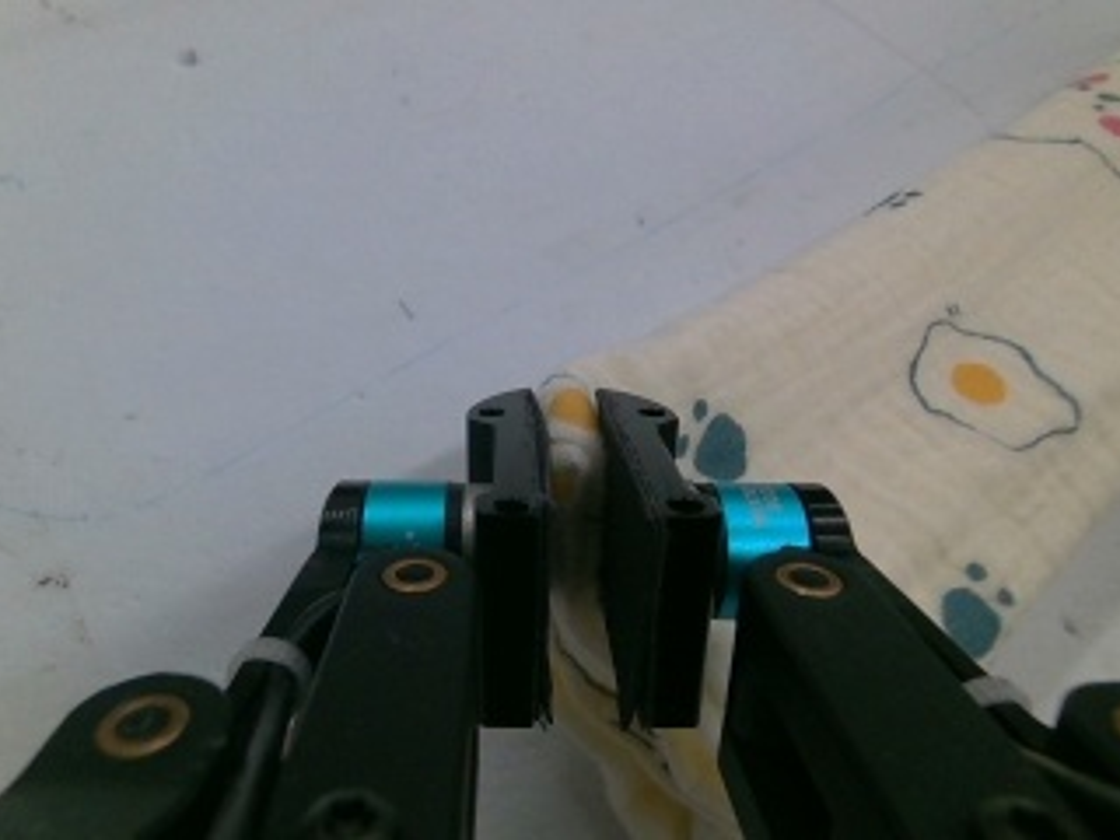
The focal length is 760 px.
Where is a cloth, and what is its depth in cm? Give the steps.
Pixel: (960, 369)
Edges: (825, 246), (1030, 596)
Size in the image = √((1030 − 825)² + (596 − 246)²) = 406 px
Actual size ≈ 8.2 cm
Distance from the camera = focal length × actual size / size in the image = 760 × 8.2 / 406 = 15.3 cm
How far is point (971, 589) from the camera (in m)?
0.124
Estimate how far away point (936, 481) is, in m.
0.131
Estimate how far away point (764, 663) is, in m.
0.067
